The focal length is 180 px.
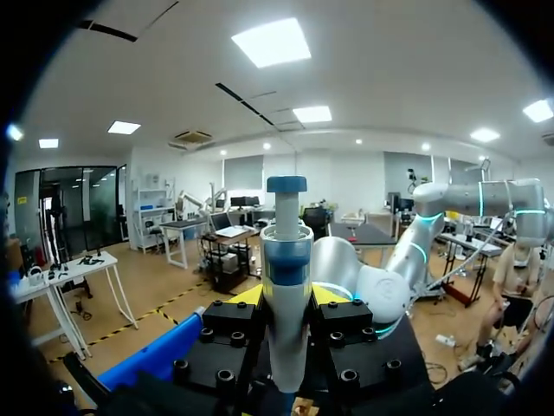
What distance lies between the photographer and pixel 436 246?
350.2cm

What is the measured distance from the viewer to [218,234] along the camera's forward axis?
6.924 ft

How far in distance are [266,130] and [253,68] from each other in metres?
2.241

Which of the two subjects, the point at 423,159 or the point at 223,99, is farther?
the point at 423,159

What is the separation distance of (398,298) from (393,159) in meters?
5.537

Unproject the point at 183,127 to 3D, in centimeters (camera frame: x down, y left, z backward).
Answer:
(-174.6, 200.4, -290.7)

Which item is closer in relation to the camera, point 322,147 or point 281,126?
point 281,126

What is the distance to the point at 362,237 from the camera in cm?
195.4

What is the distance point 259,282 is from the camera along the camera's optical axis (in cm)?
245.8

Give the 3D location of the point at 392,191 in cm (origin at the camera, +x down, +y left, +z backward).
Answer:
(-71.5, -310.5, -467.6)

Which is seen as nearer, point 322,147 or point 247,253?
point 247,253

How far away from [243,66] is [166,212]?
414.6 cm

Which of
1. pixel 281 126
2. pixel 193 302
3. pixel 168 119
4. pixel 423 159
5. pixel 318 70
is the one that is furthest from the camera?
pixel 423 159

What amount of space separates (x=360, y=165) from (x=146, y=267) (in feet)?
18.876

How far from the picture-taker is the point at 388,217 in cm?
465.4

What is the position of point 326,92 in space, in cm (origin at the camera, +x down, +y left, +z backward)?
(-168.1, -55.5, -203.1)

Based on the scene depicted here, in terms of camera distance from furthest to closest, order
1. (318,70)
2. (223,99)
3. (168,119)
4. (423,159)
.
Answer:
(423,159)
(168,119)
(223,99)
(318,70)

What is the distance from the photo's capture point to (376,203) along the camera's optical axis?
4.859 meters

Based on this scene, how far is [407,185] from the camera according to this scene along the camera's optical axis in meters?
4.503

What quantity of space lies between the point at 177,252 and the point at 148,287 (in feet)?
5.024

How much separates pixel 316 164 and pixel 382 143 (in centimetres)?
200.4

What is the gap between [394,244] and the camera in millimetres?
1617

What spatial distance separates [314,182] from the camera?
5240 millimetres
